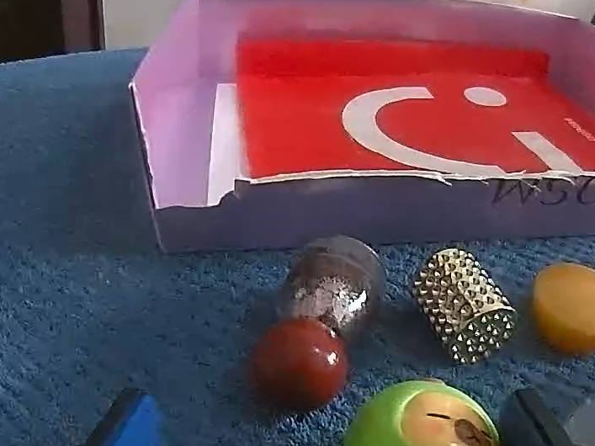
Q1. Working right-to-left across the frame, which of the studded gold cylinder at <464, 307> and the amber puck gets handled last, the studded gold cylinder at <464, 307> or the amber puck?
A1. the studded gold cylinder

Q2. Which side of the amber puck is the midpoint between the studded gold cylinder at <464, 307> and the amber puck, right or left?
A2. left

